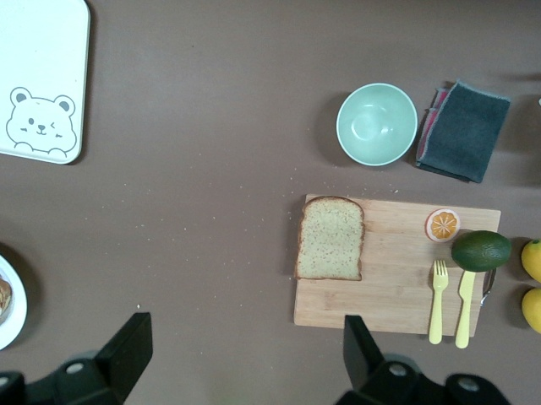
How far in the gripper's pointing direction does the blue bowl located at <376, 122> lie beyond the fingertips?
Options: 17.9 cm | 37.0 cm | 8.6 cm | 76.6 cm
37.0 cm
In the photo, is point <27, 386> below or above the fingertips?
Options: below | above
below
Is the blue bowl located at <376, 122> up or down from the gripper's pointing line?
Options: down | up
up
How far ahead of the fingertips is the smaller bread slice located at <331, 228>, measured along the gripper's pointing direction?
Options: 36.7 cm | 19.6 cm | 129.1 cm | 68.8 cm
36.7 cm
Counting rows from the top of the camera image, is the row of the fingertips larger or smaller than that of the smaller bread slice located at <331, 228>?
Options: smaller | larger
larger
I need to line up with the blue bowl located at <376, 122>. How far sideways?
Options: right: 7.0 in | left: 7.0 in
right: 7.0 in
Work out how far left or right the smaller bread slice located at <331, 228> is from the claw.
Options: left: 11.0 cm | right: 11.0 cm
right: 11.0 cm
